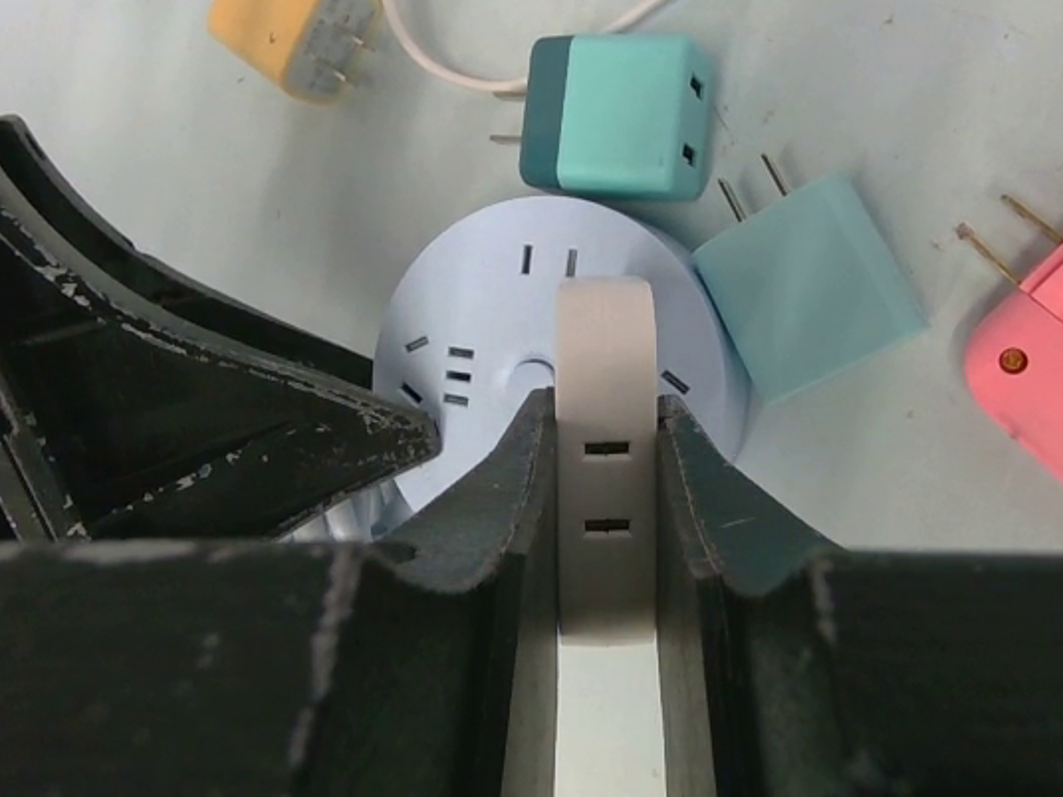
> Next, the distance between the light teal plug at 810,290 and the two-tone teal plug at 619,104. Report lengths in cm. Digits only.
6.8
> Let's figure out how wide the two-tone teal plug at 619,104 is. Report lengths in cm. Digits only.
5.0
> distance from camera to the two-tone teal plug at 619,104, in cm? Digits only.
19.7
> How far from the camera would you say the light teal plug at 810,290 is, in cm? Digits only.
17.6
